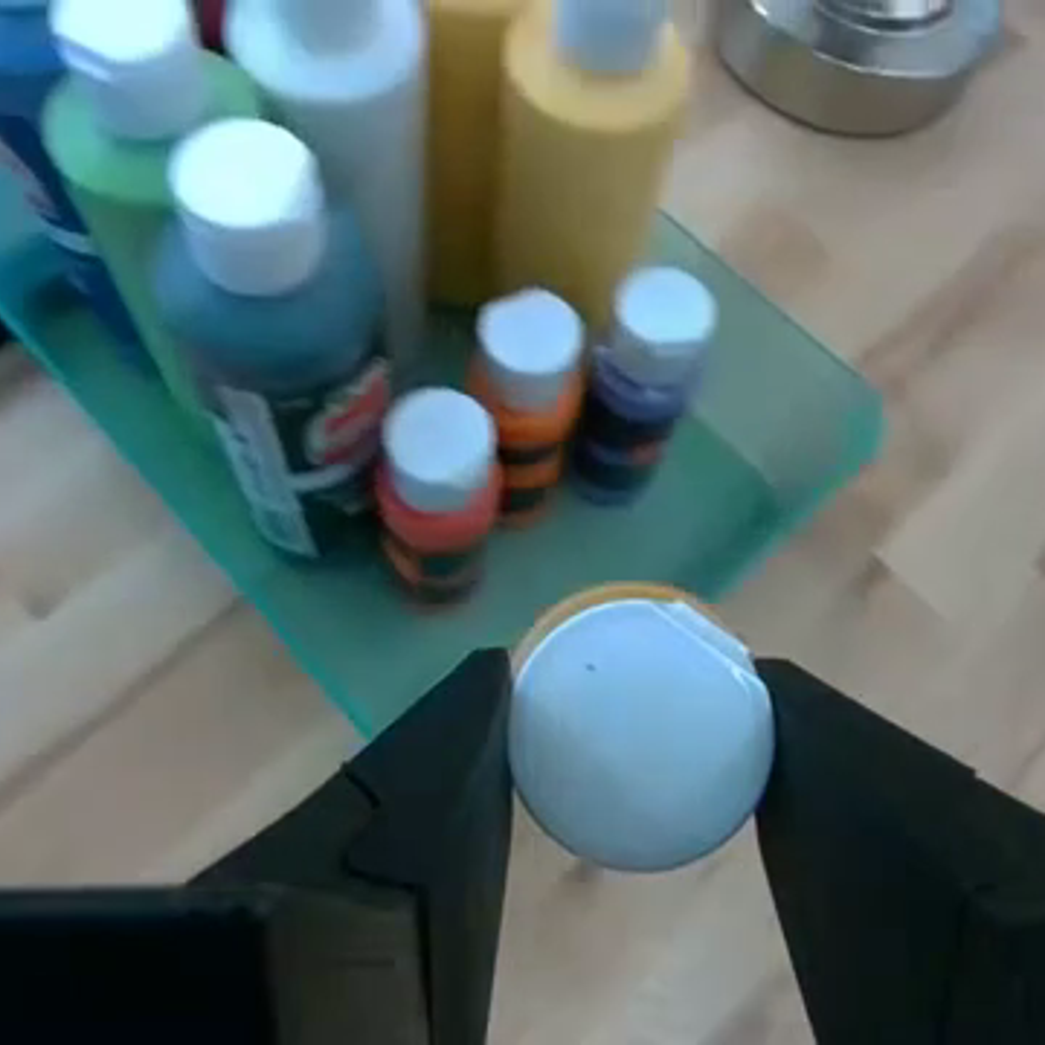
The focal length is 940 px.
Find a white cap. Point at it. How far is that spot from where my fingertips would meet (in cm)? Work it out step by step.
Where the fingertips would meet: at (629, 696), depth ≈ 11.0 cm
White cap: at (248, 172), depth ≈ 18.0 cm
Ahead = object depth - fingertip depth = 18.0 - 11.0 = 7.0 cm
Right of the fingertips ≈ -6.7 cm
Down from the fingertips ≈ -8.8 cm
Distance = sqrt(ahead^2 + right^2 + down^2) = sqrt(7.0^2 + (-6.7)^2 + (-8.8)^2) = 13.1 cm
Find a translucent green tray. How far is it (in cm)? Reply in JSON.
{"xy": [782, 433], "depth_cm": 36.1}
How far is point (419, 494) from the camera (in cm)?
23.8
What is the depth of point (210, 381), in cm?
20.9
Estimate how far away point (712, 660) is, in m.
0.09
